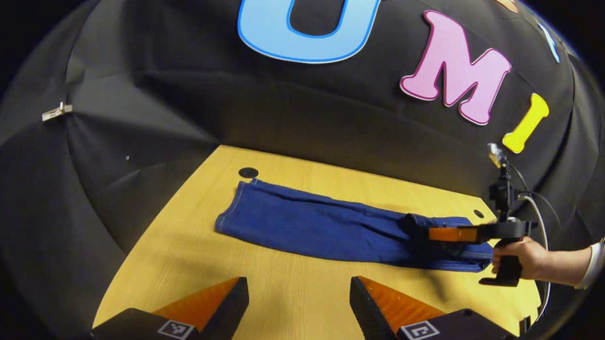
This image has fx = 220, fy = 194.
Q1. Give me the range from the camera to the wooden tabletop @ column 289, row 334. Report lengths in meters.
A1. Approximately 0.212 m.

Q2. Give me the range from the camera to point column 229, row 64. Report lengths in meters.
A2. Approximately 0.440 m.

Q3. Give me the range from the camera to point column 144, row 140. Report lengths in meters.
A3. Approximately 0.525 m.

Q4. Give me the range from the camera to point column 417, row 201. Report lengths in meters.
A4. Approximately 0.601 m.

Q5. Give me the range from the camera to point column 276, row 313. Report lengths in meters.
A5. Approximately 0.243 m.

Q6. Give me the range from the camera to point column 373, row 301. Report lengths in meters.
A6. Approximately 0.099 m.

